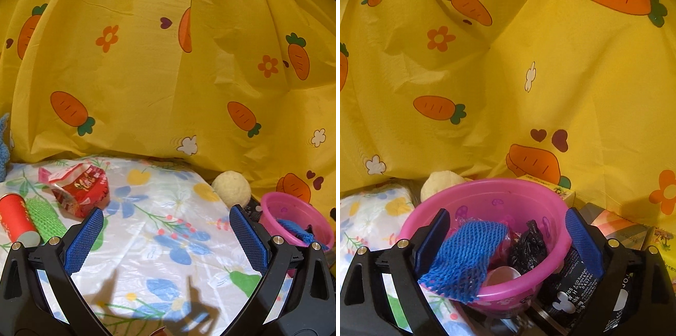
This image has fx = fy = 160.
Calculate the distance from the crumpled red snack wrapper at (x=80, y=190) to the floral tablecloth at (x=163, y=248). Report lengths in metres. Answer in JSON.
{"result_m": 0.174}

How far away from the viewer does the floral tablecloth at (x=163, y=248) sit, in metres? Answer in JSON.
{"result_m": 0.243}

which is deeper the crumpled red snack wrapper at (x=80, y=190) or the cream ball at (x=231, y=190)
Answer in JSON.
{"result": "cream ball"}

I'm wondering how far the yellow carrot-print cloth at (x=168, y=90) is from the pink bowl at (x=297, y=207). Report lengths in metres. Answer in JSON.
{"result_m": 0.484}

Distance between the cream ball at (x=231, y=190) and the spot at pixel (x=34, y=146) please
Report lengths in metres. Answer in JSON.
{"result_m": 0.574}

